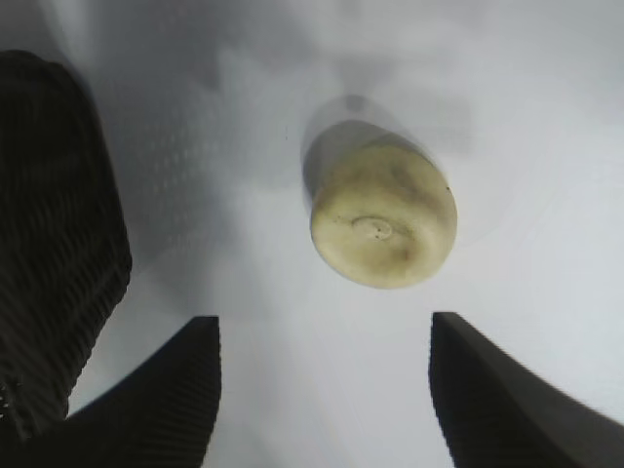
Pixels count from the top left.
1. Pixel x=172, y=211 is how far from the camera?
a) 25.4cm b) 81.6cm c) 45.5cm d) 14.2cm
a) 25.4cm
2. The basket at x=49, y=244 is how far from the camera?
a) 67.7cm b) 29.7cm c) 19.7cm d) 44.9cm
c) 19.7cm
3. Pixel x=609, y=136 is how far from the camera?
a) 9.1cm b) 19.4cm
b) 19.4cm
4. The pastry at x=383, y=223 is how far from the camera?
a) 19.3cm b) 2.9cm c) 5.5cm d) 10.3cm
a) 19.3cm
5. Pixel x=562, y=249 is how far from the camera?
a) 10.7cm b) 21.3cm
b) 21.3cm
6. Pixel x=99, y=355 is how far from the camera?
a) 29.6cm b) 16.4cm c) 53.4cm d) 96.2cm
a) 29.6cm
